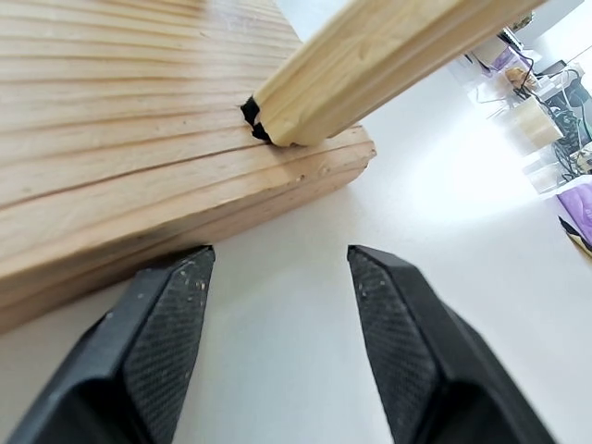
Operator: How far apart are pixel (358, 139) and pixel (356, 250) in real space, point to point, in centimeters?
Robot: 8.8cm.
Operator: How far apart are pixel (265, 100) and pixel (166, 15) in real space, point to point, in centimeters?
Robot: 5.9cm.
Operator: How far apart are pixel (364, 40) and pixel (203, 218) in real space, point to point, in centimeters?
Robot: 6.7cm.
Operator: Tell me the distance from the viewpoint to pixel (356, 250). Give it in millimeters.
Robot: 98mm.
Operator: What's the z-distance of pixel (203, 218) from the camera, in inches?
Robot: 3.2in.
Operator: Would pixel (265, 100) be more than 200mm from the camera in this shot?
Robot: No.
